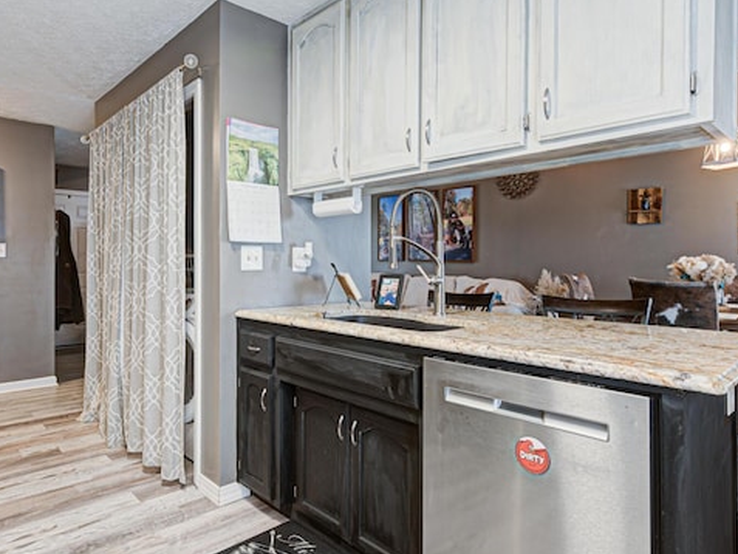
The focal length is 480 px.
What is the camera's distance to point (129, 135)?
287 centimetres

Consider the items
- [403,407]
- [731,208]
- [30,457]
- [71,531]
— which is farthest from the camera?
[731,208]

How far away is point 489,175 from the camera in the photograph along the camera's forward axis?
6.76 ft

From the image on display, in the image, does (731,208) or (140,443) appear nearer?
(140,443)

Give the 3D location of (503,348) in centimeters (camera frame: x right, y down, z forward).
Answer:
(35, 19, 132)

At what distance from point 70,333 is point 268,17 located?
17.3 ft

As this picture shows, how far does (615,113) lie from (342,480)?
1.52 metres

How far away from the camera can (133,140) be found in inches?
111

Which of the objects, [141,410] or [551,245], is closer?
[141,410]

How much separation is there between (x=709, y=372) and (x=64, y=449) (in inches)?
127

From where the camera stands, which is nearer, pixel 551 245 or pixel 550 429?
pixel 550 429

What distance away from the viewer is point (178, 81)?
2383 mm

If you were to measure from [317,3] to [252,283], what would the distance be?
141 centimetres

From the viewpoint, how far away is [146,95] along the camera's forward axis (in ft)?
8.75

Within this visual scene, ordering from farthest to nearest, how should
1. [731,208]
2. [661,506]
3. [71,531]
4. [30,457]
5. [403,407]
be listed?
[731,208]
[30,457]
[71,531]
[403,407]
[661,506]

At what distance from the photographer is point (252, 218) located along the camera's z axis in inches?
93.1

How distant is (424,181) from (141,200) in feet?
5.32

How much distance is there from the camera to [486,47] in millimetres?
1726

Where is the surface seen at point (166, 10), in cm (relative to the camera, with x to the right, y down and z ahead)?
(-103, -135, 236)

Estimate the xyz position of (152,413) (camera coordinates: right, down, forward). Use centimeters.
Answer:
(-119, 75, 257)

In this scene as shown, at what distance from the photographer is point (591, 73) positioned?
4.91 ft

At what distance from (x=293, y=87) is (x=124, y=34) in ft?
3.44

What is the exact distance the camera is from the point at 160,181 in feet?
8.25
